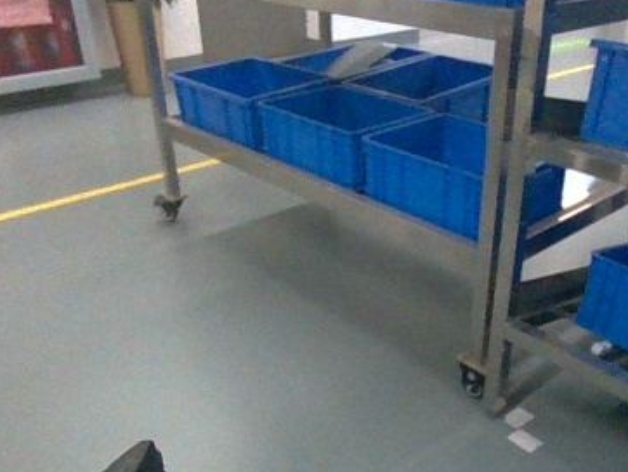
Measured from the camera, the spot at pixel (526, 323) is 5 feet away.
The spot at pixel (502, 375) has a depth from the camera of 5 feet.
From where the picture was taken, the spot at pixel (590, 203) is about 6 feet away.
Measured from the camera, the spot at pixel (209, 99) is 7 feet away.
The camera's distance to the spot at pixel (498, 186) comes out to 5 feet.
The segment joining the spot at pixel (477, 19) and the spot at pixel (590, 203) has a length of 2 feet.
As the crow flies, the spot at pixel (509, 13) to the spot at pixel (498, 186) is 1 foot.
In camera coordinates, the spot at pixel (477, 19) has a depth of 4 feet.
